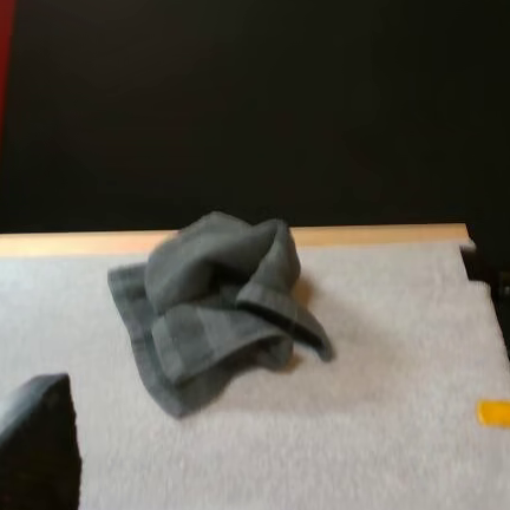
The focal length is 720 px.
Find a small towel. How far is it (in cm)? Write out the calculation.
Location: (208, 311)
Edge pixels: (131, 340), (299, 275)
Apparent size = √((299 − 131)² + (340 − 275)²) = 180 px
True size ≈ 18.8 cm
Distance from the camera = focal length × true size / apparent size = 720 × 18.8 / 180 = 75.2 cm
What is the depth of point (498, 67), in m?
1.239
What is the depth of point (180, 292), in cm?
73.6
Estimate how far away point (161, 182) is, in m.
1.431
